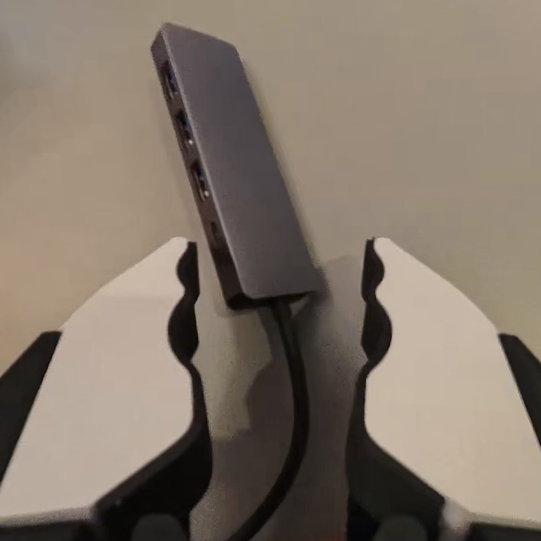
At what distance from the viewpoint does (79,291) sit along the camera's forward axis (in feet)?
0.56

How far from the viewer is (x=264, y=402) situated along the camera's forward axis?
15.4 centimetres

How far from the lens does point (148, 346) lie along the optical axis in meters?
0.09

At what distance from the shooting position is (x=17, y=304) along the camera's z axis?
0.17 m

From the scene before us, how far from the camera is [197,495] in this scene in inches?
2.97

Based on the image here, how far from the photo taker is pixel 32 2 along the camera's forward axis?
20.6cm

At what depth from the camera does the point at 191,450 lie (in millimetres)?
70

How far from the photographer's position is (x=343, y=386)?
15.1cm

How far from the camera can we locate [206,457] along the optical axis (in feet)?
0.24
